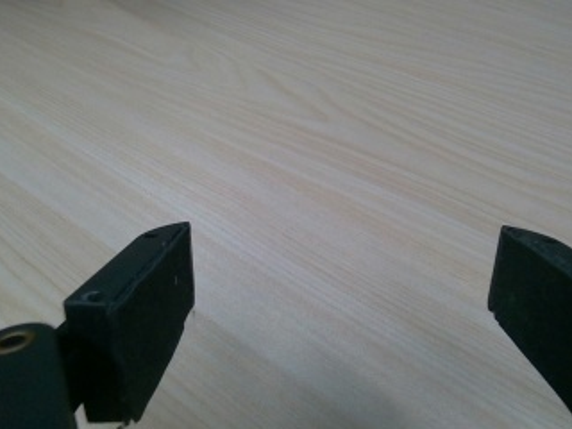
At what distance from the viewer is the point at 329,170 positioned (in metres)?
0.200

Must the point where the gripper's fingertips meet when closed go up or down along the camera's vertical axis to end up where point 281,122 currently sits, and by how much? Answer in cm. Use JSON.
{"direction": "up", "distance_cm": 5.9}

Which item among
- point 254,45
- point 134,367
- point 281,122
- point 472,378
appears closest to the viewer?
point 134,367

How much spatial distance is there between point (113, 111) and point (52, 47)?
0.301 ft

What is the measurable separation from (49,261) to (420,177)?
0.174 metres

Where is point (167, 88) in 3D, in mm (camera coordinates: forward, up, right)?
(241, 77, -73)

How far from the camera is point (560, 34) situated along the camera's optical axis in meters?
0.324

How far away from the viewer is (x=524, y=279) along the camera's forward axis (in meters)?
0.083

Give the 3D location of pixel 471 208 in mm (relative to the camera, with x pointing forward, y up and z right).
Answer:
(187, 3, 91)

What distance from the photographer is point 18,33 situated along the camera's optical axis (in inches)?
10.98

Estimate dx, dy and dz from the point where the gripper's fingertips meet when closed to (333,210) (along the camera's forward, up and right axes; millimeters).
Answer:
(71, 9, 9)

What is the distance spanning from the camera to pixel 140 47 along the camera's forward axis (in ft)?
0.894

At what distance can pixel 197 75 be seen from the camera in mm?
252

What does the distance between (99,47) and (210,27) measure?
3.13 inches

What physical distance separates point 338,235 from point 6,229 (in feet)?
0.467

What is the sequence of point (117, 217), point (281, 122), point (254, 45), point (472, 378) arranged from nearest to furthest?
point (472, 378) < point (117, 217) < point (281, 122) < point (254, 45)

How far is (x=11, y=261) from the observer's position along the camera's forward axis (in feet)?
0.522

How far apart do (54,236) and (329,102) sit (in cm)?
16.4

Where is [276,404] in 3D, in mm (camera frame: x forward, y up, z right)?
(127, -62, -3)

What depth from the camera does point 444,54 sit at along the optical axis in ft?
0.948

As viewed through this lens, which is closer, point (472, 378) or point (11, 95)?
point (472, 378)

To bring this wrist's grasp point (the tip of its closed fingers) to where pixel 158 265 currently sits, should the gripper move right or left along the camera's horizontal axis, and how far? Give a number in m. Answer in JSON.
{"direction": "left", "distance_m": 0.040}

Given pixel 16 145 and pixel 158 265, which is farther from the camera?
pixel 16 145

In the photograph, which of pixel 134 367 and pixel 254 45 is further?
pixel 254 45

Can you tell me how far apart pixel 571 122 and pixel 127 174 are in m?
0.268

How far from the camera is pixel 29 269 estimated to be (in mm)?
157

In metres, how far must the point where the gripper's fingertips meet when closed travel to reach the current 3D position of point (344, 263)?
0.054
